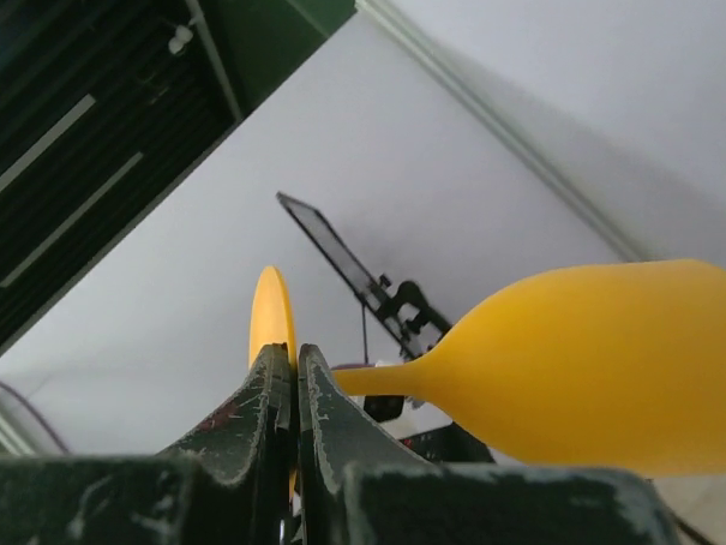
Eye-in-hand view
**From the camera's point of view, is the point at column 222, row 11 more than 1000 millimetres away? Write 1 for yes and 0 for no.**
1

**Roughly how far is the point at column 381, row 145 from the point at column 21, row 298 in the actual scene in millimeters? A rough figure will do. Don't use digits.**
two thousand nine hundred twenty millimetres

**Am I right that the point at column 322, row 342 is closer to the camera than the point at column 21, row 298, or not? Write 1 for yes and 0 for no.**
1

**please estimate depth for the point at column 370, row 34
Use millimeters. A rough figure will do. Don't use digits.**
nine hundred sixty-one millimetres

